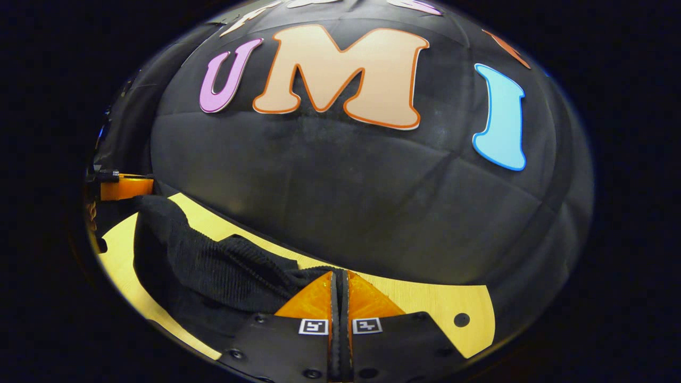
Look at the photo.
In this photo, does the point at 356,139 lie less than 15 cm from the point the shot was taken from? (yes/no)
no

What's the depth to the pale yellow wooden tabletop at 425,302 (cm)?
28.7

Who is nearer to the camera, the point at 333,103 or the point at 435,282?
point at 333,103

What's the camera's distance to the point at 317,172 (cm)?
36.0

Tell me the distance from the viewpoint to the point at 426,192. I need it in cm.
32.0

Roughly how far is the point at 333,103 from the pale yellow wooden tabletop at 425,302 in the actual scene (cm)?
50.5

